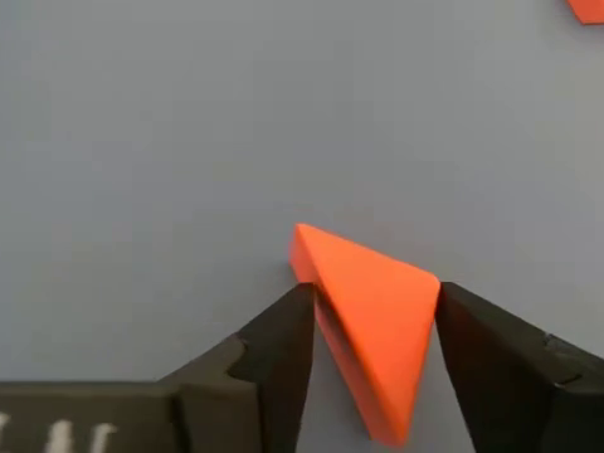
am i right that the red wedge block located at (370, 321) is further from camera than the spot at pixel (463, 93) no
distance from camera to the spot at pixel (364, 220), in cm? 13.2 cm
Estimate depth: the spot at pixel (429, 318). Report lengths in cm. 9.4 cm
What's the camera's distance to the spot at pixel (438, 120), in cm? 14.8 cm
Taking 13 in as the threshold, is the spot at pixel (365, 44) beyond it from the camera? no
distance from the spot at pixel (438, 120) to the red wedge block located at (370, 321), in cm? 9.0 cm
